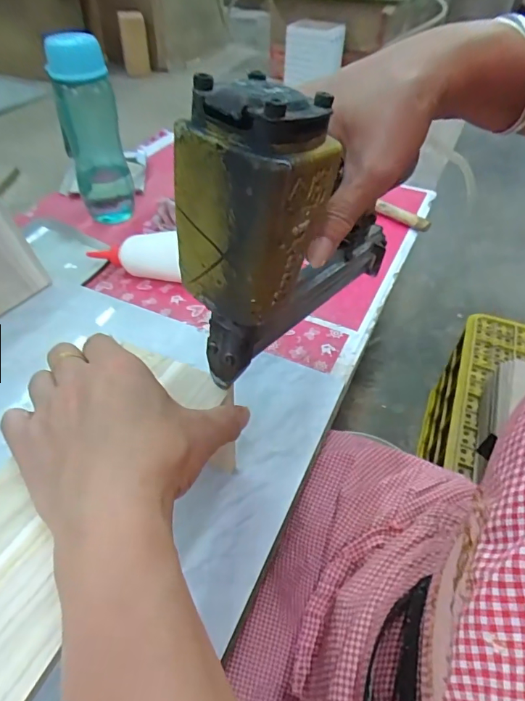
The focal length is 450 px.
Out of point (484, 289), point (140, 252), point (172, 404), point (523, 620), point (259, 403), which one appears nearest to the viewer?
point (523, 620)

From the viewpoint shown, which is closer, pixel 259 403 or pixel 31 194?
pixel 259 403

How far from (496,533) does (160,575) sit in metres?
0.125

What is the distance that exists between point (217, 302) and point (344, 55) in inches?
47.00

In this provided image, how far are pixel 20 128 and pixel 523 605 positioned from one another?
106.0cm

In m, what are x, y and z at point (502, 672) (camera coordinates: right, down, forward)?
(0.072, 0.096, 0.136)

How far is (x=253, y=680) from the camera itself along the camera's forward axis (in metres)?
0.429

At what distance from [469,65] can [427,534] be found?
0.321 metres

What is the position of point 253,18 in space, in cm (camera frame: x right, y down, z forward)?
(-4.5, -163.5, 223.3)

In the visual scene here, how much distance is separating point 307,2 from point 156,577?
1322 mm

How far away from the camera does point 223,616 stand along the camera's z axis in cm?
30.0

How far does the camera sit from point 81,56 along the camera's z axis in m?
0.555

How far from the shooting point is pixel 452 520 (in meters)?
0.366

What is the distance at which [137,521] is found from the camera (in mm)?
175

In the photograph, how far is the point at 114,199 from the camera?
724 mm

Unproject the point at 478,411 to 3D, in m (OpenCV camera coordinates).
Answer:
(0.443, 0.124, 0.930)

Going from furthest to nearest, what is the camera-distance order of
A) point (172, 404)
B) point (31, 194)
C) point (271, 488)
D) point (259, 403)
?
point (31, 194) > point (259, 403) > point (271, 488) > point (172, 404)

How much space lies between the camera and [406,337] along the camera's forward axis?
4.977 feet

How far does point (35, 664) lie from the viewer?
18.8cm

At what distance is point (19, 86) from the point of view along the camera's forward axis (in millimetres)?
1084

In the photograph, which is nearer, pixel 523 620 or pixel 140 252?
pixel 523 620

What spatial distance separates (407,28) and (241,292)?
4.090 feet
